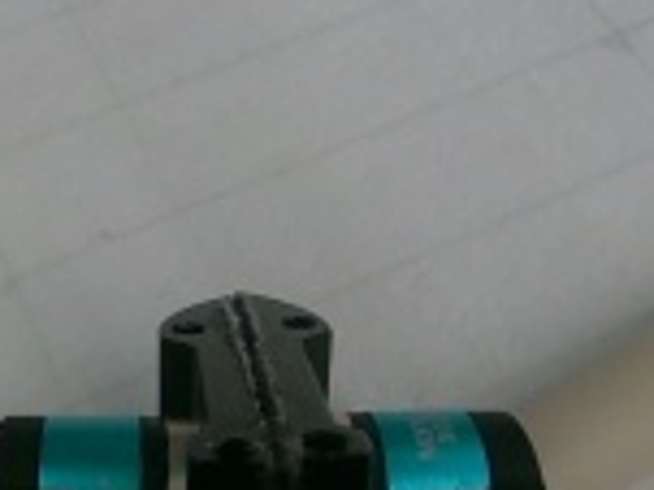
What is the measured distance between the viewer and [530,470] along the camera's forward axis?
82 mm

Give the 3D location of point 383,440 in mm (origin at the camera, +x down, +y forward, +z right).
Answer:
(17, 81, 5)

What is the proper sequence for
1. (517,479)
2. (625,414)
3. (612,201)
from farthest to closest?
(612,201), (625,414), (517,479)

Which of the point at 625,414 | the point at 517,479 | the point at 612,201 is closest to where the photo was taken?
the point at 517,479

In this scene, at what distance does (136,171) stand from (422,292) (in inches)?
1.62

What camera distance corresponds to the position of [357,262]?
0.411 ft

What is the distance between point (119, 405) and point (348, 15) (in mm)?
70

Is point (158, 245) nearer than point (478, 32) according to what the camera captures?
Yes

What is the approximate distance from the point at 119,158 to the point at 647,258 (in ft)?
0.230

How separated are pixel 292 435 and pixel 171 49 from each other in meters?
0.079

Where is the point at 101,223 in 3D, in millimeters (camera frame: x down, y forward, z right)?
(-3, 123, -30)

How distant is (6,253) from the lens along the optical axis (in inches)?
4.66

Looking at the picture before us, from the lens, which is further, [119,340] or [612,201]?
[612,201]

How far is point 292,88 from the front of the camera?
0.453ft

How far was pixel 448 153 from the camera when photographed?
0.447ft

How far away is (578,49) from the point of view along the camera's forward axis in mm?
149

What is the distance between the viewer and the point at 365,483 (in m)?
0.076

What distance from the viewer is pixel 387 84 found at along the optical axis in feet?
0.462

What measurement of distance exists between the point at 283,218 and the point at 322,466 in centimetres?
5.7

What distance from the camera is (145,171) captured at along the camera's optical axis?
0.128 metres

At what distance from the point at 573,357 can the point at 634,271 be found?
1.6 cm

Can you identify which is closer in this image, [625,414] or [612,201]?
[625,414]

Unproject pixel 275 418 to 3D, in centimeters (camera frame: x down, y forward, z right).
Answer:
(1.5, 7.9, -0.4)
